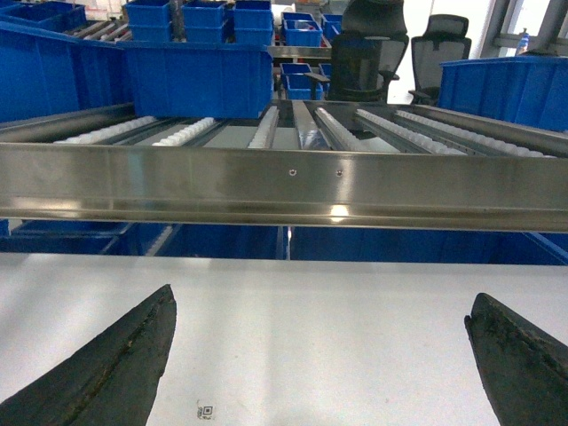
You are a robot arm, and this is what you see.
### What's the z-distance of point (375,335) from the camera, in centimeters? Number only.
41.5

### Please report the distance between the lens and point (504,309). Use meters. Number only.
0.089

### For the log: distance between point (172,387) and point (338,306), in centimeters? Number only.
21.3

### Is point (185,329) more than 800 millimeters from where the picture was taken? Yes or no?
no

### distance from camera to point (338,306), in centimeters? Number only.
45.2

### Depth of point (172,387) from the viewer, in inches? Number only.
13.6

